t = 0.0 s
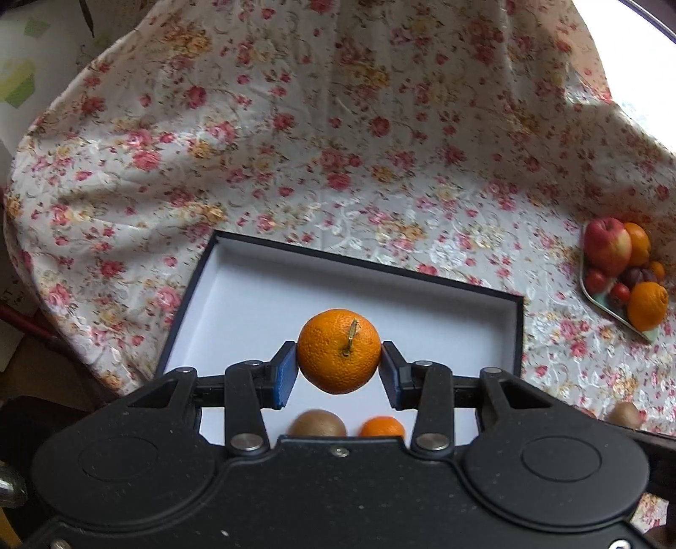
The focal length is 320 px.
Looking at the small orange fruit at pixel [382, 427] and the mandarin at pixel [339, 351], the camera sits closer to the mandarin.
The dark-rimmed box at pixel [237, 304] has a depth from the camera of 31.3 centimetres.
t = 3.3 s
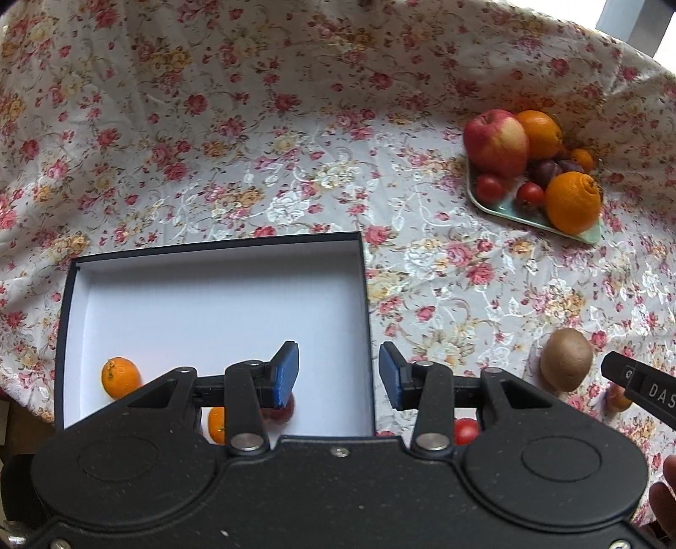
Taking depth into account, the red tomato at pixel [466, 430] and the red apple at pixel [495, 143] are 26.0 centimetres apart.
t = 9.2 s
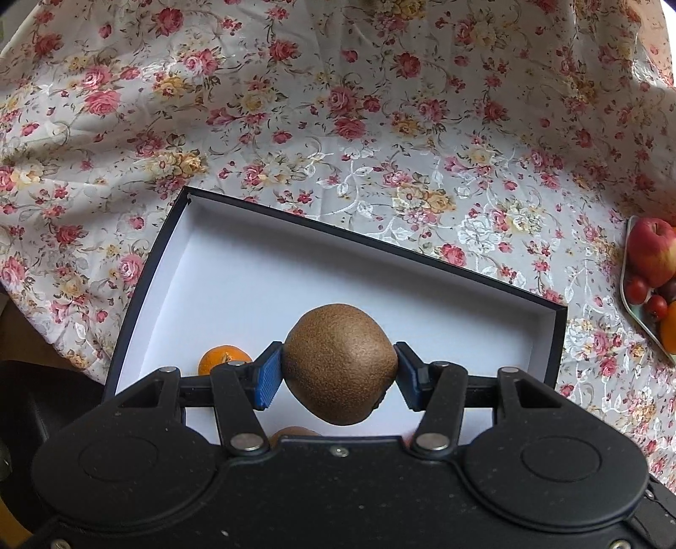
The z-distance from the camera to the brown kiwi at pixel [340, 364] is 11.9 centimetres.
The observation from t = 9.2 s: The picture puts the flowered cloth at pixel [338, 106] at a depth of 27.5 centimetres.
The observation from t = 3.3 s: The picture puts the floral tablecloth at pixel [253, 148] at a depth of 35.1 centimetres.
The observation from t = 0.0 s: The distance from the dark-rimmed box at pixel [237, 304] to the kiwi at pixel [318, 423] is 15.1 centimetres.
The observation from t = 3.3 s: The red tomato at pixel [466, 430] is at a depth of 20.7 centimetres.
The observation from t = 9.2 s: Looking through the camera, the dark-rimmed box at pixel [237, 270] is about 24.8 centimetres away.
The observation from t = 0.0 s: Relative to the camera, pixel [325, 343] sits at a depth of 13.0 centimetres.
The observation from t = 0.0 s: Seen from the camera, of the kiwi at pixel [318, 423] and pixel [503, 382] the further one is the kiwi at pixel [318, 423].
